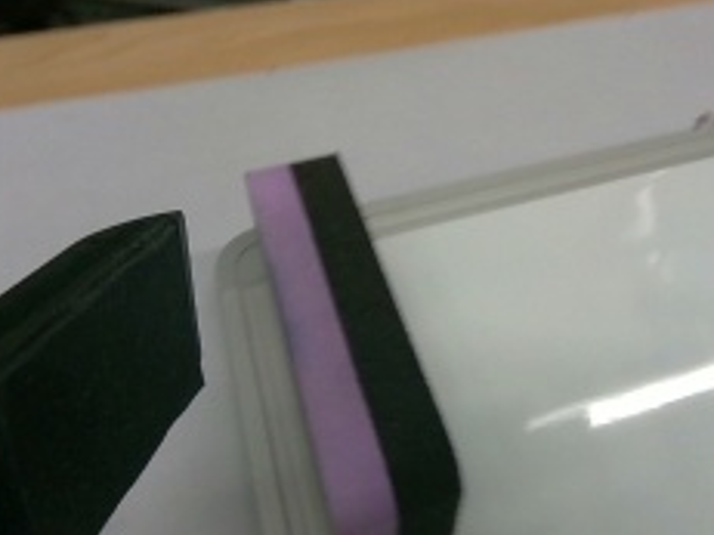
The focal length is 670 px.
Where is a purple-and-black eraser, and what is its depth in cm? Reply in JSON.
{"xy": [384, 459], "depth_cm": 13.8}
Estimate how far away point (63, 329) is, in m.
0.06
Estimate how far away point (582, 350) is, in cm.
21.5
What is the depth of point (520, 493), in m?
0.18
